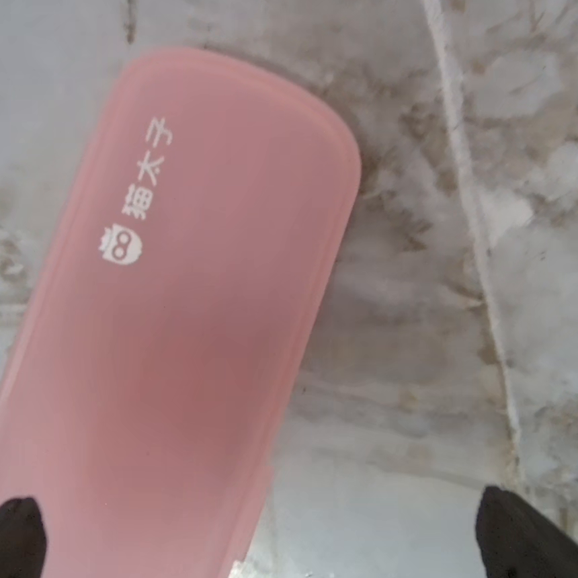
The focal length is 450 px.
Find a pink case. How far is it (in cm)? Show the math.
Pixel: (158, 347)
Edge pixels: (26, 315), (284, 408)
Span in pixels = √((284 - 26)² + (408 - 315)²) = 274 px
Real span ≈ 8.4 cm
Distance from the camera = focal length × real span / span in pixels = 450 × 8.4 / 274 = 13.8 cm
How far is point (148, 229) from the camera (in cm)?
13.9
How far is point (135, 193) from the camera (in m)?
0.138
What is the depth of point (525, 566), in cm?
7.8
